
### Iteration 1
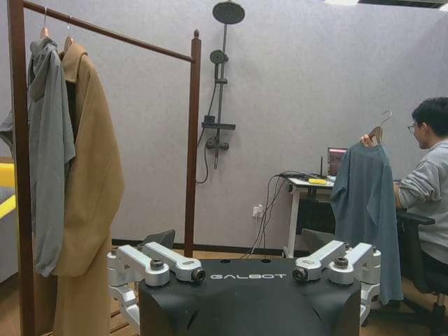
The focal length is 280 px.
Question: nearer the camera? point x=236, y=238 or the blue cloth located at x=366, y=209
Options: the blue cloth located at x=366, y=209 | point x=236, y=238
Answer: the blue cloth located at x=366, y=209

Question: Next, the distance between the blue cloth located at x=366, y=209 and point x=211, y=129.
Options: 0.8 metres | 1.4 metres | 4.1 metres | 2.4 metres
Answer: 1.4 metres

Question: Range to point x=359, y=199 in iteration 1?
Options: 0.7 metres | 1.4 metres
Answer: 1.4 metres


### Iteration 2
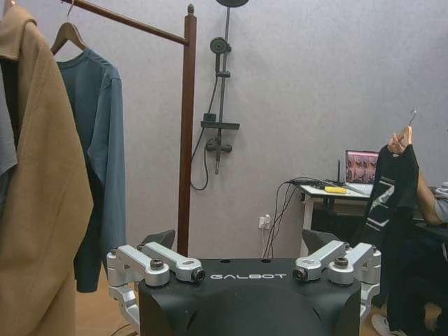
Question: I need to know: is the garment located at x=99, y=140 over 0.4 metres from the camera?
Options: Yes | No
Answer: Yes

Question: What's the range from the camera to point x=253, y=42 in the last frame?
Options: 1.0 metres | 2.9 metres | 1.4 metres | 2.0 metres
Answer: 2.0 metres

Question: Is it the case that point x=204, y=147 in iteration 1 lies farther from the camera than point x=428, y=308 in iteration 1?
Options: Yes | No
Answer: Yes

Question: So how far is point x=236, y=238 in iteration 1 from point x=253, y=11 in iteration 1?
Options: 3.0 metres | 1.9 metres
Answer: 1.9 metres

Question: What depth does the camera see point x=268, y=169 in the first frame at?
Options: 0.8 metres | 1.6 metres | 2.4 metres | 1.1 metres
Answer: 2.4 metres

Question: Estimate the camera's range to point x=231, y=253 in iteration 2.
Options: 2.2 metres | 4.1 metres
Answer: 2.2 metres

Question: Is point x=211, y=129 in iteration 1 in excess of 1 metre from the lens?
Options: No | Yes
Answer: Yes

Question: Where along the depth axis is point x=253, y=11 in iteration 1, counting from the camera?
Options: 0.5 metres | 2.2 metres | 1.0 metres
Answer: 2.2 metres

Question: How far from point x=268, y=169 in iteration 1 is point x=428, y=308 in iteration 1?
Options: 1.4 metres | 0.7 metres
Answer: 1.4 metres

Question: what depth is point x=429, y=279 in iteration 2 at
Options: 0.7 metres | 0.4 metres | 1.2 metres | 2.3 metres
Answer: 1.2 metres

